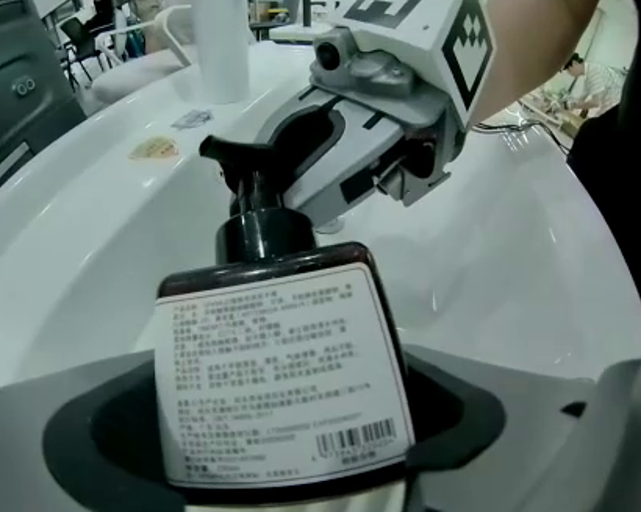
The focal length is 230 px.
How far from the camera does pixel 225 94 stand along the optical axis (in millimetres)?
198

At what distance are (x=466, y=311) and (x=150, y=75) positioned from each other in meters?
0.798

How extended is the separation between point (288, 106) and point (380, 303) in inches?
5.59

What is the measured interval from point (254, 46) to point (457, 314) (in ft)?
1.757

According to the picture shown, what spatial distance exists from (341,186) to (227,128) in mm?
144

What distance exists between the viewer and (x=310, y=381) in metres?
0.070

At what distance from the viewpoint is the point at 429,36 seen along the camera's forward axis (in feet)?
0.249

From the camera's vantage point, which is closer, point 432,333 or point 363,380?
point 363,380

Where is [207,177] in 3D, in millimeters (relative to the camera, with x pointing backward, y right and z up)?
(-176, -94, 66)

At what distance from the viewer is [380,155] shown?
12.0 centimetres

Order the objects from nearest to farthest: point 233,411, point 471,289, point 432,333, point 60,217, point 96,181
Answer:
point 233,411 → point 60,217 → point 96,181 → point 432,333 → point 471,289

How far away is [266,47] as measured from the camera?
1.081 feet

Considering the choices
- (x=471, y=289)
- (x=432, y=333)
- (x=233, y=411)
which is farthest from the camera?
(x=471, y=289)

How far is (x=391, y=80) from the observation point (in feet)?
0.328

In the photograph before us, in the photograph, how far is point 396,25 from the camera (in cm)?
8.3

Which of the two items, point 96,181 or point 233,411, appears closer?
point 233,411

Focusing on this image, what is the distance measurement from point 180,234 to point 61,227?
8.4 cm

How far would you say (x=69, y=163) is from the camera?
0.111m

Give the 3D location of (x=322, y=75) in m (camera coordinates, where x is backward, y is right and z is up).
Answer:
(-0.128, 0.005, 0.116)

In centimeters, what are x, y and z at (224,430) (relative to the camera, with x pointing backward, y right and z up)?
(-6.3, -2.8, -5.6)

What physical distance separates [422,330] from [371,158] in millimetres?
220

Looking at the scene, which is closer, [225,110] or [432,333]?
[225,110]

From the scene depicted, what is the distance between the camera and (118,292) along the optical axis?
4.44 inches
